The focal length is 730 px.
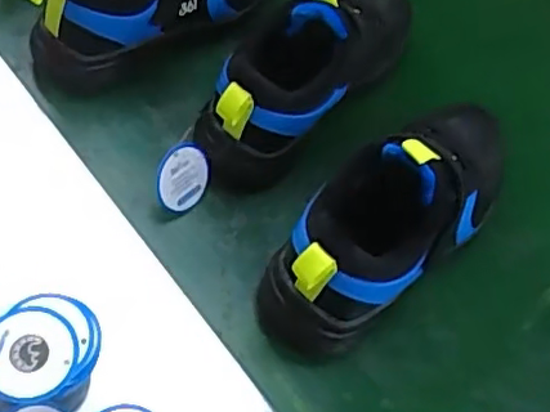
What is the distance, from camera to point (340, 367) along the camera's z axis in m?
0.49

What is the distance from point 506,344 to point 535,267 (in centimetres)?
6.5

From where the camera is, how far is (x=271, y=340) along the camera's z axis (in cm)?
48.7

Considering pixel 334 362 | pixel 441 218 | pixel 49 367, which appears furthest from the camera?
pixel 334 362

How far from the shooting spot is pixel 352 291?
17.18 inches

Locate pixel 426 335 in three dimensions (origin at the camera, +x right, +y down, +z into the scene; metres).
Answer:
(0.103, 0.087, 0.513)

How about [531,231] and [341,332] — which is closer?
[341,332]

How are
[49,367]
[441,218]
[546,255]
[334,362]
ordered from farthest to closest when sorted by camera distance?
[546,255] → [334,362] → [441,218] → [49,367]

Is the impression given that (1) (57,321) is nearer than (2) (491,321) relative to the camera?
Yes

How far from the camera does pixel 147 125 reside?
1.798 feet

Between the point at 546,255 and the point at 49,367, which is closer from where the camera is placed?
the point at 49,367

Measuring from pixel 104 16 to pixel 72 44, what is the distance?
3.7 cm

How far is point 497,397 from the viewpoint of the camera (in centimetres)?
50.4

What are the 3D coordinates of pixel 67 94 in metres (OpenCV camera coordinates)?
(-0.155, -0.083, 0.528)

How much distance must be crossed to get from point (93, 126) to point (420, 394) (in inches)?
11.63

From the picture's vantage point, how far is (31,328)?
382 mm

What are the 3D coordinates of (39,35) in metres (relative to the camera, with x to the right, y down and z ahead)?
(-0.171, -0.123, 0.508)

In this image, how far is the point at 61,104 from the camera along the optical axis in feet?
1.74

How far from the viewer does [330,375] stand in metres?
0.49

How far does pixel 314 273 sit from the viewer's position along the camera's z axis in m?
0.41

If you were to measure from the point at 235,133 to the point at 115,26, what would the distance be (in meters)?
0.12

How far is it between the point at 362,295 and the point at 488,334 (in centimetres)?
13.1

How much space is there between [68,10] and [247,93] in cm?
14.2
